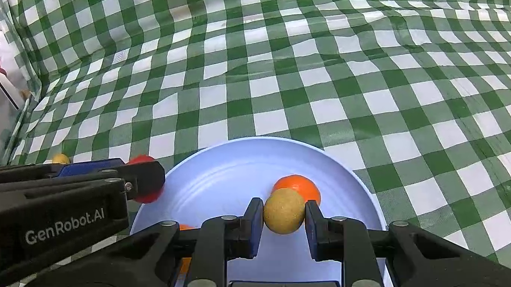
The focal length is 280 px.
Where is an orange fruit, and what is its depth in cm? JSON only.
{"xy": [308, 187], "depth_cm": 20.6}
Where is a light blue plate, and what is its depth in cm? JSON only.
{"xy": [215, 182], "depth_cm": 24.3}
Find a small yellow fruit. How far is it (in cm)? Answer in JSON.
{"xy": [286, 206], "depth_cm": 13.5}
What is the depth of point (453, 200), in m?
0.212
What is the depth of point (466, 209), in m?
0.204
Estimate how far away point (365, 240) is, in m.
0.082
